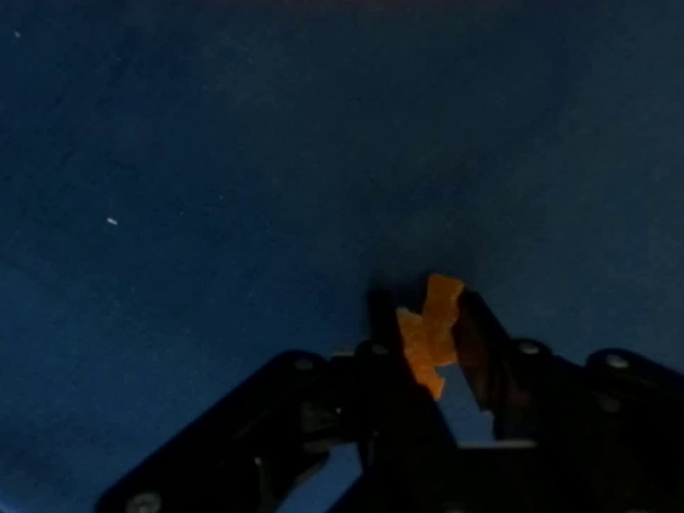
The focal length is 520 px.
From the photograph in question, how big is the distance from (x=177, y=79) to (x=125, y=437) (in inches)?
4.62

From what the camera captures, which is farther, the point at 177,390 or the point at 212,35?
the point at 177,390

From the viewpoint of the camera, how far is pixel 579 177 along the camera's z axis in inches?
6.48

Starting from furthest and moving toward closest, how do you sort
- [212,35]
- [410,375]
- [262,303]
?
1. [262,303]
2. [212,35]
3. [410,375]

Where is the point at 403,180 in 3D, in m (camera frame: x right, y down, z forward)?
(0.019, -0.023, 0.161)

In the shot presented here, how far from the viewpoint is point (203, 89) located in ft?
0.490

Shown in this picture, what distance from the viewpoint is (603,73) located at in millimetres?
157

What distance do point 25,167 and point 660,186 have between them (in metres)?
0.194

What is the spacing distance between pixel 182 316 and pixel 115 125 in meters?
0.061

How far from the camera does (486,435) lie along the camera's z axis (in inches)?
7.30

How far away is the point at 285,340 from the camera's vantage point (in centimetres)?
17.1

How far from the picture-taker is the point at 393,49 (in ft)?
0.494

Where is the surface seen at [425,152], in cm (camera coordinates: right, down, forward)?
(2.5, -3.2, 15.9)

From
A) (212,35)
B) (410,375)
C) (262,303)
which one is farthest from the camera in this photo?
(262,303)

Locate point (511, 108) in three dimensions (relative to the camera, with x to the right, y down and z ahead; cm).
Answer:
(5.0, -4.4, 15.7)

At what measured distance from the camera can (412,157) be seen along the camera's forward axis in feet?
0.522

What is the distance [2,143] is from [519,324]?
0.168 metres

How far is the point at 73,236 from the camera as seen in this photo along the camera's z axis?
0.157 m

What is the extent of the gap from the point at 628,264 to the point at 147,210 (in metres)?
0.154

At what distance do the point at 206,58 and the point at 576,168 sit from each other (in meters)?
0.116

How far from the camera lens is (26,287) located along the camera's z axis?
0.160 meters
